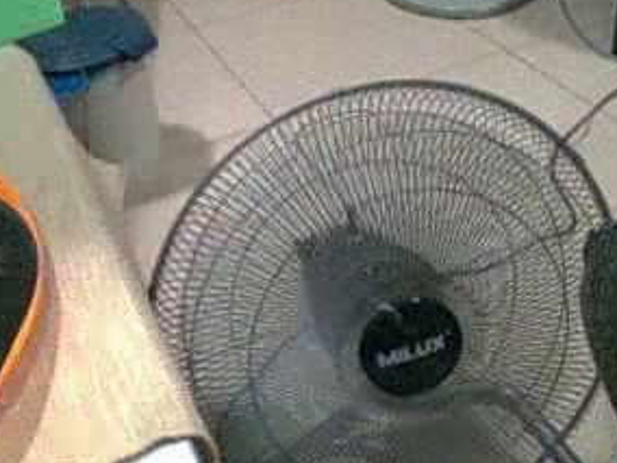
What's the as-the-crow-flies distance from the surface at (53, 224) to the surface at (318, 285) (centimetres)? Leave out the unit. 43.7
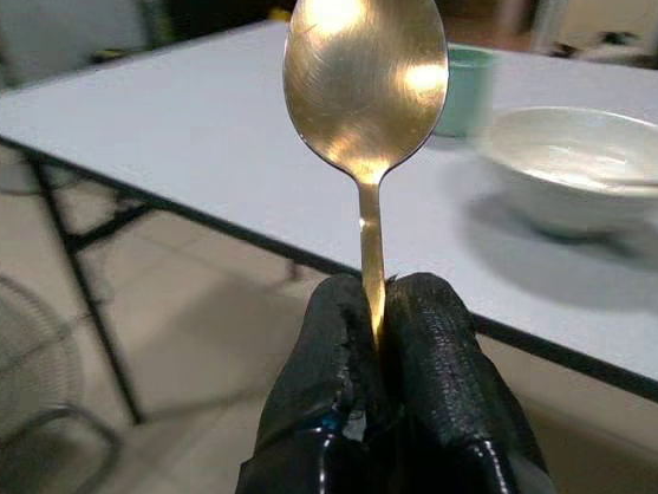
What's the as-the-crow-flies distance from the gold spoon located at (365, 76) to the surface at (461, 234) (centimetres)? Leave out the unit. 24.1
